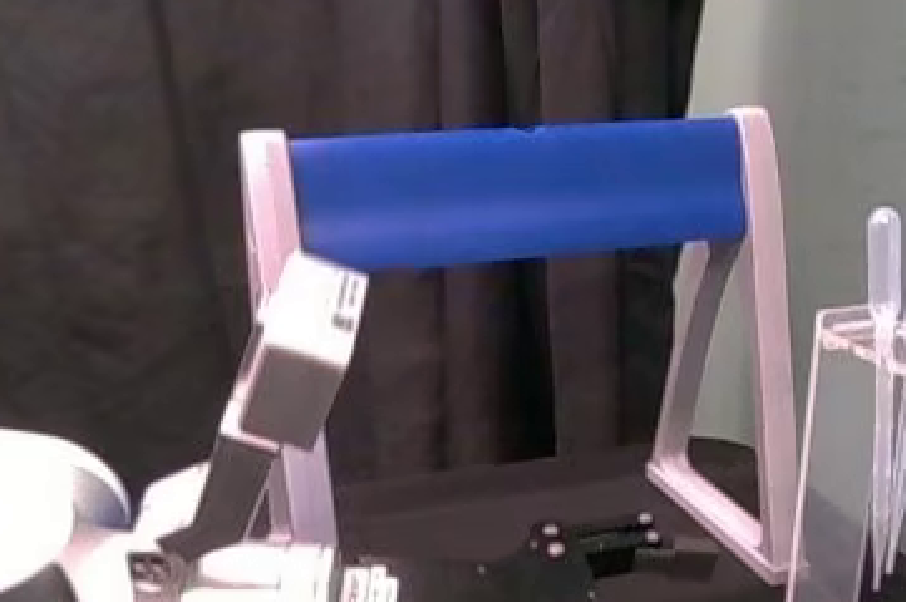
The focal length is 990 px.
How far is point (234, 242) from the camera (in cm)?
120.5
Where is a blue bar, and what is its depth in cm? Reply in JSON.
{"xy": [440, 199], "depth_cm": 52.7}
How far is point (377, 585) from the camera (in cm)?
37.4
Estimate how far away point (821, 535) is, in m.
0.545
